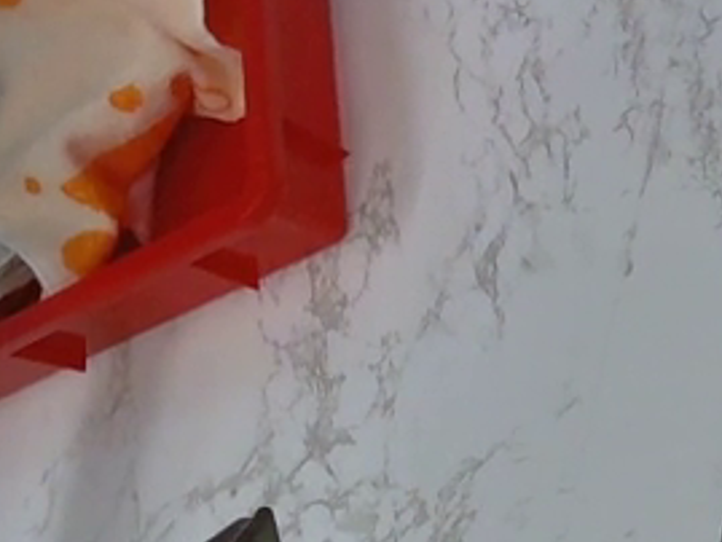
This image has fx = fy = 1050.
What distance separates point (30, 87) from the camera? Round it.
63 cm or so.
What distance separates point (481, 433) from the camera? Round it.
47 cm or so.
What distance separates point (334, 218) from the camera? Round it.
55 cm or so.
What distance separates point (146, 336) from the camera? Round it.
64 cm or so.
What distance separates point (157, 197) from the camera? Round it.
66 cm or so.
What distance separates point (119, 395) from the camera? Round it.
64 cm or so.
